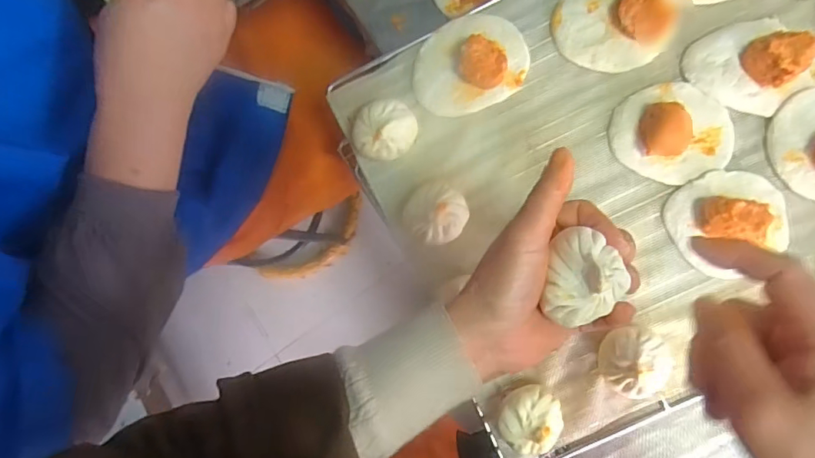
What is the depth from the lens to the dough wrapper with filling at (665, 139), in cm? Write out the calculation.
Edge pixels: (606, 133), (734, 133)
Actual span across the line of sight ≈ 10.6 cm
Span in the image = 734 - 606 = 128 px
Focal length ≈ 500 px
Distance from the camera = focal length * actual span / span in the image = 500 * 10.6 / 128 = 41.4 cm
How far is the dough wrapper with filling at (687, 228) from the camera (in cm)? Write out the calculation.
Edge pixels: (663, 223), (789, 224)
Actual span across the line of sight ≈ 10.2 cm
Span in the image = sqrt((789 - 663)^2 + (224 - 223)^2) = 126 px
Distance from the camera = focal length * actual span / span in the image = 500 * 10.2 / 126 = 40.5 cm
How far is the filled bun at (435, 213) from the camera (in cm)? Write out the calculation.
Edge pixels: (409, 197), (463, 230)
Actual span across the line of sight ≈ 5.4 cm
Span in the image = sqrt((463 - 409)^2 + (230 - 197)^2) = 63 px
Distance from the camera = focal length * actual span / span in the image = 500 * 5.4 / 63 = 42.9 cm
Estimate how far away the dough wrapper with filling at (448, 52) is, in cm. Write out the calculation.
Edge pixels: (413, 66), (529, 66)
Actual span across the line of sight ≈ 10.1 cm
Span in the image = 529 - 413 = 116 px
Distance from the camera = focal length * actual span / span in the image = 500 * 10.1 / 116 = 43.5 cm
